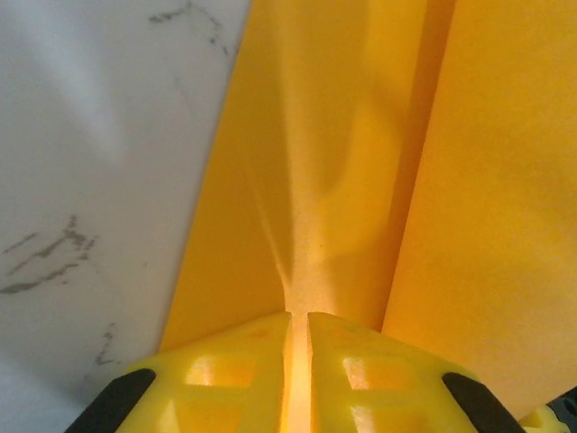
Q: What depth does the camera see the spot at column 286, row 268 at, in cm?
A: 8.3
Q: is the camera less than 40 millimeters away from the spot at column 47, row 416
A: no
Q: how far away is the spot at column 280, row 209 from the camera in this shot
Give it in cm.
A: 7.5
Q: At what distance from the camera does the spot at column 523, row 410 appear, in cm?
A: 10.2
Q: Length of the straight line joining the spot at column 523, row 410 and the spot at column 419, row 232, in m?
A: 0.055
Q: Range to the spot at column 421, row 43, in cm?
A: 8.3
